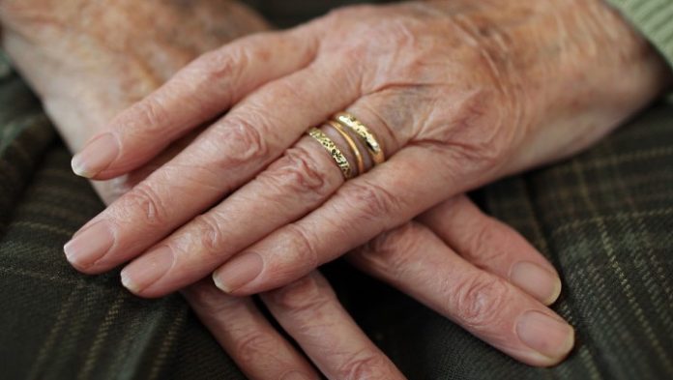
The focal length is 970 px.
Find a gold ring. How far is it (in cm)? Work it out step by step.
Pixel: (350, 144)
Edge pixels: (333, 120), (364, 172)
Apparent size = √((364 − 333)² + (172 − 120)²) = 61 px
Real size ≈ 1.6 cm
Distance = focal length × real size ÷ apparent size = 970 × 1.6 ÷ 61 = 25.4 cm
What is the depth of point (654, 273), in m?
0.240
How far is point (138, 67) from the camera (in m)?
0.278
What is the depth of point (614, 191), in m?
0.270
